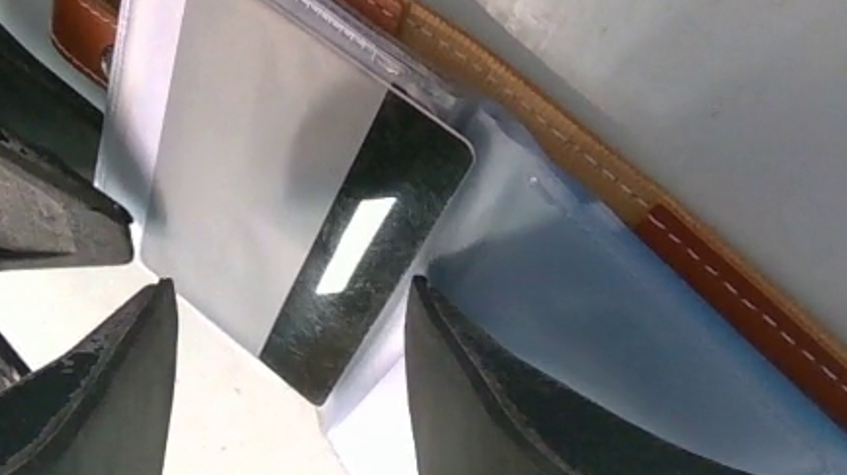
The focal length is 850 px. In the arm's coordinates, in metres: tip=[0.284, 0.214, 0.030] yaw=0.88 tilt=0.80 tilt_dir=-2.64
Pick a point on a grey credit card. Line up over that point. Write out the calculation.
Grey credit card: at (312, 171)
Where the gripper would land: (334, 269)
Gap right in the picture ≈ -0.005 m
Gap up in the picture ≈ 0.019 m
Picture right, in the arm's axes = (cos(yaw), sin(yaw)) = (cos(0.88), sin(0.88)) = (0.637, 0.771)
Picture up, in the arm's axes = (-sin(yaw), cos(yaw)) = (-0.771, 0.637)
Move = gap right × picture right + gap up × picture up = -0.005 × (0.637, 0.771) + 0.019 × (-0.771, 0.637) = (-0.018, 0.008) m
Goal = tip + move = (0.284, 0.214) + (-0.018, 0.008) = (0.266, 0.222) m
Distance to move = √((-0.018)² + 0.008²) = 0.01970 m
Lined up to begin with (within 0.02 m)? 0.01970 < 0.02, so yes
